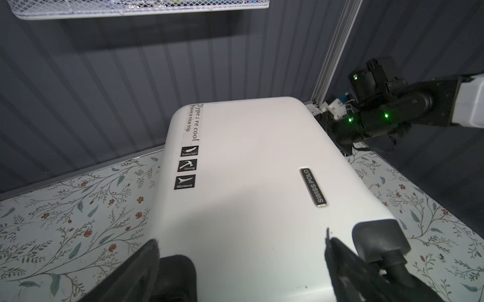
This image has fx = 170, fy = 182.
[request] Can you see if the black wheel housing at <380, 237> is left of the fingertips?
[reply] No
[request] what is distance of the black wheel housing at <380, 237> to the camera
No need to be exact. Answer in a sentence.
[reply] The scene depth at the black wheel housing at <380, 237> is 189 millimeters.
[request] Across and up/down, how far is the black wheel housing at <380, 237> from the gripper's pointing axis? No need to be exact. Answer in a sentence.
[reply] The sideways and vertical offset from the gripper's axis to the black wheel housing at <380, 237> is 156 millimeters right and 79 millimeters down.
